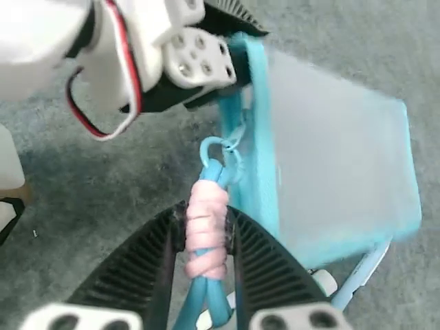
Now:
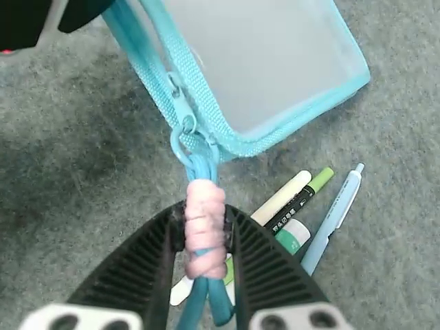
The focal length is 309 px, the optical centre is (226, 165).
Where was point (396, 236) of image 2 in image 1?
[415, 303]
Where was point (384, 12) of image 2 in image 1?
[429, 90]
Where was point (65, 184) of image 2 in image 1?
[123, 197]
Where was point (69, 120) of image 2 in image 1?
[137, 140]
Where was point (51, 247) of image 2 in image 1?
[98, 253]
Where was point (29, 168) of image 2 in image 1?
[94, 176]
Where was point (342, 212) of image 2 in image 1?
[367, 271]
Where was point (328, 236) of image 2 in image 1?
[353, 292]
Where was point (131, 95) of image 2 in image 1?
[195, 127]
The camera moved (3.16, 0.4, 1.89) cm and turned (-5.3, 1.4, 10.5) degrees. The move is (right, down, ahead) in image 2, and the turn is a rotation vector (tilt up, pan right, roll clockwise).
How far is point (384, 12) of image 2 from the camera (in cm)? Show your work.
Same point in image 1: (429, 90)
Lens distortion: small
Corrected for the turn = (429, 90) rotated by (5.3, -1.4, -10.5) degrees = (405, 24)
Disparity in x = 405 − 384 = 21 px
Pixels from centre = 405 − 226 = 179 px
Depth = (focal length × move right − pixels from centre × move ahead) ÷ disparity = (309 × 3.16 − 179 × 1.89) ÷ 21 = (976.44 − 338.31) ÷ 21 = 638.13 ÷ 21 = 30.4 cm
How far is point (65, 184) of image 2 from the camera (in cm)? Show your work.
Same point in image 1: (123, 197)
Lens distortion: small
Corrected for the turn = (123, 197) rotated by (5.3, -1.4, -10.5) degrees = (120, 187)
Disparity in x = 120 − 65 = 55 px
Pixels from centre = 120 − 226 = -106 px
Depth = (focal length × move right − pixels from centre × move ahead) ÷ disparity = (309 × 3.16 − (-106) × 1.89) ÷ 55 = (976.44 − (-200.34)) ÷ 55 = 1176.78 ÷ 55 = 21.4 cm
